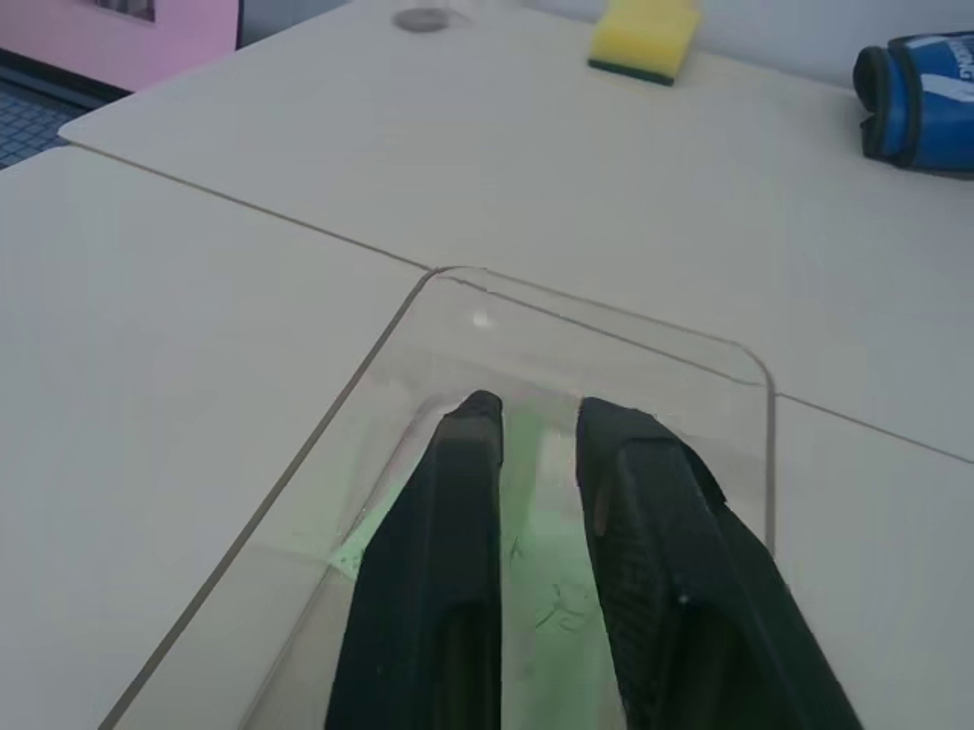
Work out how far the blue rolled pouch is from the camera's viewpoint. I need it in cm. 41 cm
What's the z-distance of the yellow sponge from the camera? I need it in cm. 47 cm
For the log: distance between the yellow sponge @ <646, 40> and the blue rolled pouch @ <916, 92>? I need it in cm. 19 cm
